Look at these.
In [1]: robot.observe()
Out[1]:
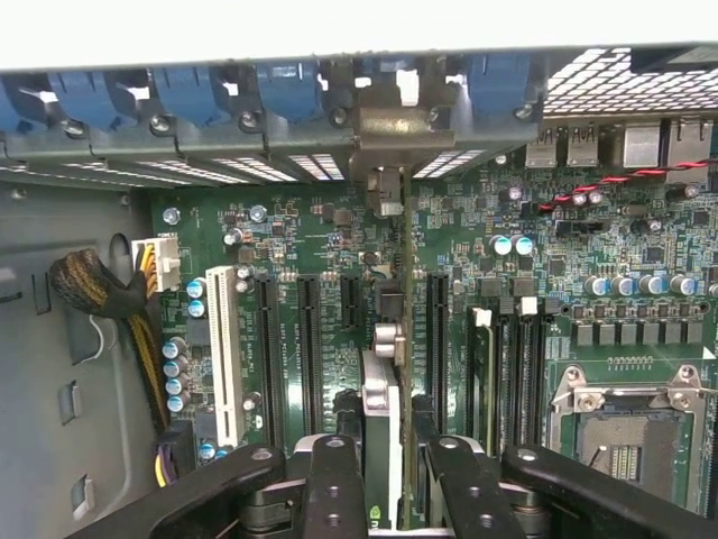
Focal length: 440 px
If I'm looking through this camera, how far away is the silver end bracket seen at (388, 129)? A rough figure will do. around 10 cm
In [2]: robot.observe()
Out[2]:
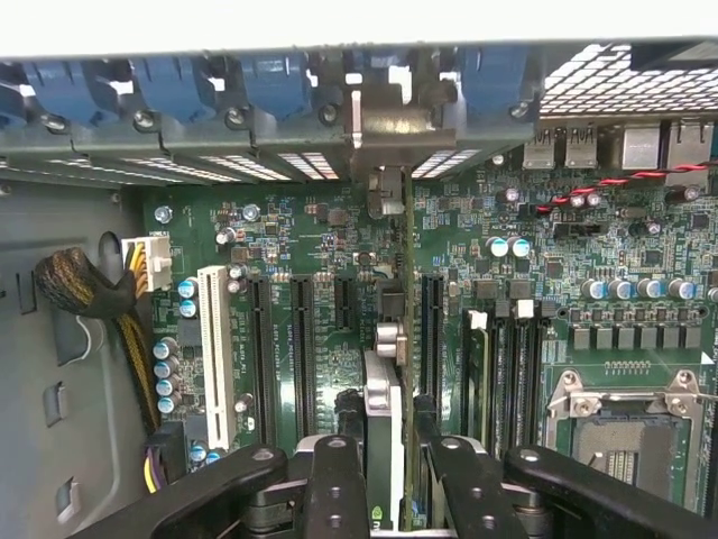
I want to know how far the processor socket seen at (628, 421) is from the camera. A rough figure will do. around 21 cm
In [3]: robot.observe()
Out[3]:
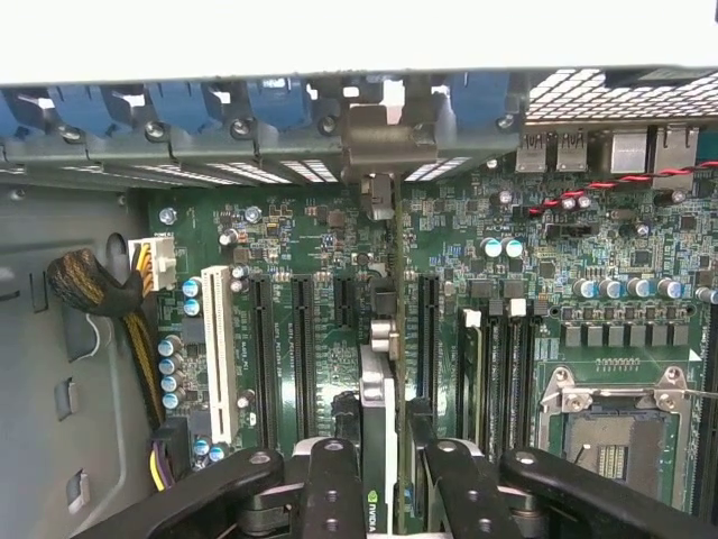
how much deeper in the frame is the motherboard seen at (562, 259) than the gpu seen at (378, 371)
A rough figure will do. around 6 cm
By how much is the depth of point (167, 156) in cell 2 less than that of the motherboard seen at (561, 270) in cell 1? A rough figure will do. 10 cm
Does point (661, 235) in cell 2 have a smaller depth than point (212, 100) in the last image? no
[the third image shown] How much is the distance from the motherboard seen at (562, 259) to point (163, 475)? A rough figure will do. around 21 cm
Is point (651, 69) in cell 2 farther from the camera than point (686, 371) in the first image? no
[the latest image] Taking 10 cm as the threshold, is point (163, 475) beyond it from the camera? yes
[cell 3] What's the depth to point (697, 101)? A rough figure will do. around 15 cm
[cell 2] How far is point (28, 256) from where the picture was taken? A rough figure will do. around 15 cm
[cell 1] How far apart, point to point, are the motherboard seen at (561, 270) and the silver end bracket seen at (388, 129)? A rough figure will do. around 15 cm
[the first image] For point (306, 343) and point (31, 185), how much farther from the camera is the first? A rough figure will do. around 7 cm
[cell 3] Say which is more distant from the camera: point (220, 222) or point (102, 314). point (220, 222)
